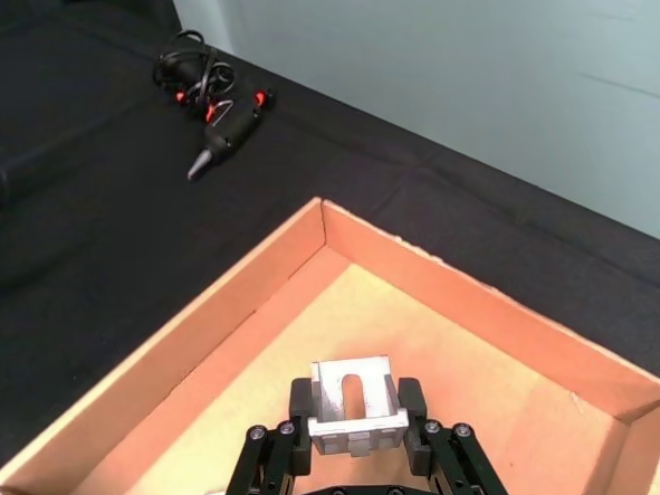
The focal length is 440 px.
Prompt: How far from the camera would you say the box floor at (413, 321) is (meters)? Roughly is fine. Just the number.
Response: 0.25

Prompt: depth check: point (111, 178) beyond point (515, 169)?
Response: No

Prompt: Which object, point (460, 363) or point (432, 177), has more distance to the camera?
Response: point (432, 177)

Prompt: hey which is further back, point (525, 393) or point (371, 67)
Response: point (371, 67)

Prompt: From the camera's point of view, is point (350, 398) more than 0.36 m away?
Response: No

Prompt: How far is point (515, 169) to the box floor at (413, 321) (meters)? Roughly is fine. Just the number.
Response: 0.48

